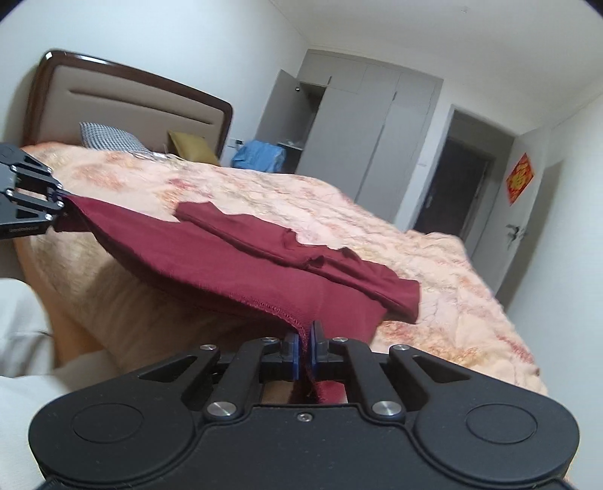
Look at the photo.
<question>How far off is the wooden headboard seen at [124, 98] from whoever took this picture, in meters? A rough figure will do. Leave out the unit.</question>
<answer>1.3</answer>
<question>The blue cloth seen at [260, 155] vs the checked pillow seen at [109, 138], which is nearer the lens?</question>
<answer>checked pillow</answer>
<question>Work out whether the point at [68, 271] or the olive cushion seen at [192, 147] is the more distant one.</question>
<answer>olive cushion seen at [192, 147]</answer>
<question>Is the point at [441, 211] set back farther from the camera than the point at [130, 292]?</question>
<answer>yes</answer>
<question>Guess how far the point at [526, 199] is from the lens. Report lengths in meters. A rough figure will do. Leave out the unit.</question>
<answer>1.8</answer>
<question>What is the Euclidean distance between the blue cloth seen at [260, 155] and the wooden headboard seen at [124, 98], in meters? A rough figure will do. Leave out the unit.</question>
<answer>1.7</answer>
